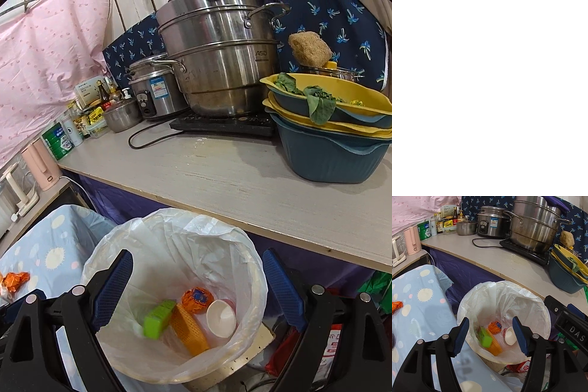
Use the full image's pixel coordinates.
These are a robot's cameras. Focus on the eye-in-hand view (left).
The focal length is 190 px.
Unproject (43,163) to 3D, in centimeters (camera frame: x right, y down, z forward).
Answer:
(-70.7, -15.7, 64.3)

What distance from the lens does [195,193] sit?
0.978 ft

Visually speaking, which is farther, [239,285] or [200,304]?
[200,304]

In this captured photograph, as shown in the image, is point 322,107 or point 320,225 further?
point 320,225

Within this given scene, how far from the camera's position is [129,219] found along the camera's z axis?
31.13 inches

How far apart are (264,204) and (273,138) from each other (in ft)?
0.670

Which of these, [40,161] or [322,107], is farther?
[40,161]

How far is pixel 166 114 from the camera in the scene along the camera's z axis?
0.630m

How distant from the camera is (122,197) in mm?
663

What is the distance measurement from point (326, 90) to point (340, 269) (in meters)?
0.382

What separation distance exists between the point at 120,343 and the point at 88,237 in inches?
12.99

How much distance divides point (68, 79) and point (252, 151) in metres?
1.175

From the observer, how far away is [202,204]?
0.277 metres

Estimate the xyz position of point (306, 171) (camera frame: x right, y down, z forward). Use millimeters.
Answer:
(166, -39, 247)

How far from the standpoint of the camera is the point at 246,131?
0.366 metres

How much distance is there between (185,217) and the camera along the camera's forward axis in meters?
0.269

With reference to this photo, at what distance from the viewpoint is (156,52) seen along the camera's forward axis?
53.2 centimetres
